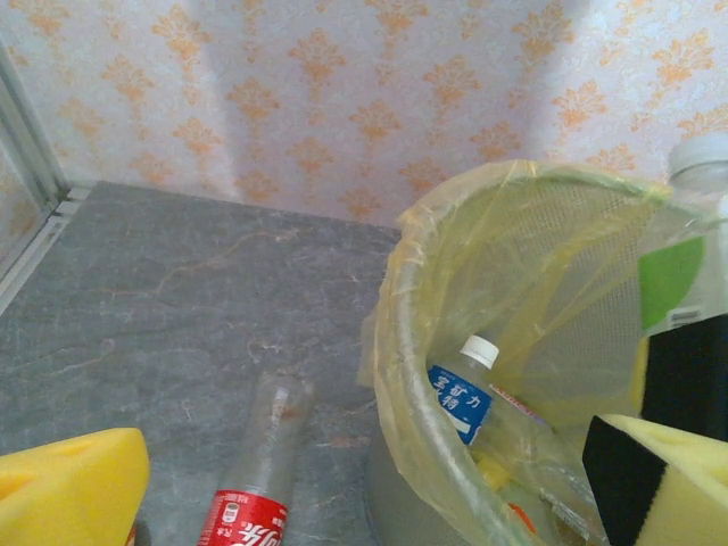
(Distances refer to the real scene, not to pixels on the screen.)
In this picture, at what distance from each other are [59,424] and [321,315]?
10.94 inches

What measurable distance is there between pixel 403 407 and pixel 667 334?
0.125 metres

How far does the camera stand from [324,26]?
44.1 cm

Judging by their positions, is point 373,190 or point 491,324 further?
point 373,190

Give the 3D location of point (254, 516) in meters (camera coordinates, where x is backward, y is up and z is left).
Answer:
(-0.337, -0.184, 0.079)

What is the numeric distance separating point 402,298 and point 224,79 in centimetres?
40.0

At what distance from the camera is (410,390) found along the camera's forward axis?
181mm

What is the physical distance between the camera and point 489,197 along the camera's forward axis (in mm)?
272

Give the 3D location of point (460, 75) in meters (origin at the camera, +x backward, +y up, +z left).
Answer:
(-0.467, 0.208, -0.107)

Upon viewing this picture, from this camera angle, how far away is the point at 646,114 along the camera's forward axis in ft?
1.571

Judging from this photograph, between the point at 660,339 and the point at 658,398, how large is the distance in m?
0.027

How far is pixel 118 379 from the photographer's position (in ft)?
1.473

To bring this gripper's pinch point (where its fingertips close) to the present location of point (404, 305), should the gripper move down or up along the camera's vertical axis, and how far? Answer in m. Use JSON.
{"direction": "up", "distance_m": 0.020}

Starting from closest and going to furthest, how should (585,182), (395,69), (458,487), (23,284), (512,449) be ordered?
(458,487) → (585,182) → (512,449) → (395,69) → (23,284)

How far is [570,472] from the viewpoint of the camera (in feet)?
1.259

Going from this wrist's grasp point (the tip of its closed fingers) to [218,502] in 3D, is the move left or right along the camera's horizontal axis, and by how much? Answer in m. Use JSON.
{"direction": "left", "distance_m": 0.110}

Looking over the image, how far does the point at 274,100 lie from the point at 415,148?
173mm

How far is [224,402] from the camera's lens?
0.449 m

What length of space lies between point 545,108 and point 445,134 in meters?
0.110

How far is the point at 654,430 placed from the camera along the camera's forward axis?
0.266 ft

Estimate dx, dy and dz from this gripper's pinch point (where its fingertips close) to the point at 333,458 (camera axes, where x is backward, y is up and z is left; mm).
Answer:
(-335, -143, 25)

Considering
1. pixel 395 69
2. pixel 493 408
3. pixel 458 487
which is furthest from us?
pixel 395 69

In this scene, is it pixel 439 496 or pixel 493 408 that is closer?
pixel 439 496

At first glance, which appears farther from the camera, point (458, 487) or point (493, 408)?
point (493, 408)

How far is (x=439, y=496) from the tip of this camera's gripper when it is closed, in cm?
9.3

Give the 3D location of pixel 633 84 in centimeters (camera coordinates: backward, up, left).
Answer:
(-45.7, 19.5, -28.3)

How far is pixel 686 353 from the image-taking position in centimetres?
18.7
